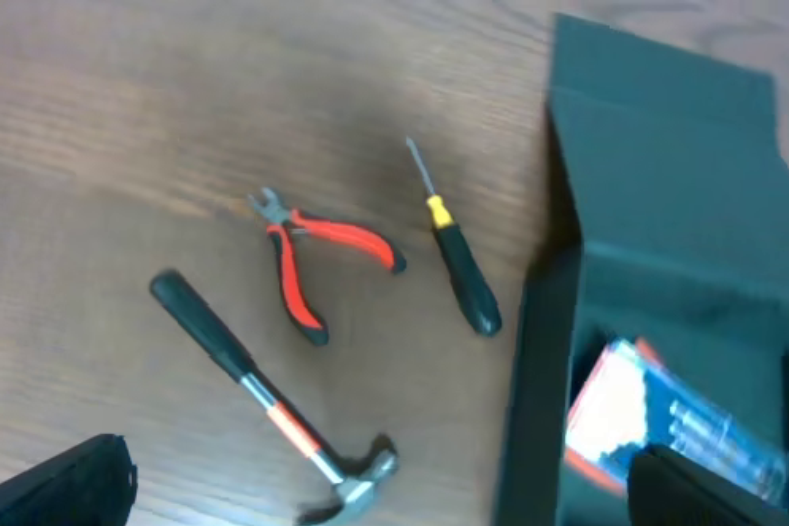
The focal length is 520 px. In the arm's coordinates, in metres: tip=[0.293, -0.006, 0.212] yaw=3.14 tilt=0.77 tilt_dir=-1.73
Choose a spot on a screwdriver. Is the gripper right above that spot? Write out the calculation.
Screwdriver: at (478, 302)
Spot straight below the gripper: (325, 455)
Error right in the image ≈ 0.093 m
Error up in the image ≈ 0.093 m
Image right, in the arm's axes = (cos(yaw), sin(yaw)) = (cos(3.14), sin(3.14)) = (-1.000, 0.002)
Image up, in the arm's axes = (-sin(yaw), cos(yaw)) = (-0.002, -1.000)
Move = error right × image right + error up × image up = 0.093 × (-1.000, 0.002) + 0.093 × (-0.002, -1.000) = (-0.093, -0.093) m
Target = tip + move = (0.293, -0.006) + (-0.093, -0.093) = (0.200, -0.099) m
Distance to move = √((-0.093)² + (-0.093)²) = 0.132 m
Lined up (within 0.02 m)? 0.132 ≥ 0.02, so no
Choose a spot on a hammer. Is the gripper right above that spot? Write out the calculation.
Hammer: at (181, 301)
Spot straight below the gripper: (325, 455)
Error right in the image ≈ -0.088 m
Error up in the image ≈ 0.086 m
Image right, in the arm's axes = (cos(yaw), sin(yaw)) = (cos(3.14), sin(3.14)) = (-1.000, 0.002)
Image up, in the arm's axes = (-sin(yaw), cos(yaw)) = (-0.002, -1.000)
Move = error right × image right + error up × image up = -0.088 × (-1.000, 0.002) + 0.086 × (-0.002, -1.000) = (0.088, -0.086) m
Target = tip + move = (0.293, -0.006) + (0.088, -0.086) = (0.381, -0.092) m
Distance to move = √(0.088² + (-0.086)²) = 0.123 m
Lined up (within 0.02 m)? 0.123 ≥ 0.02, so no
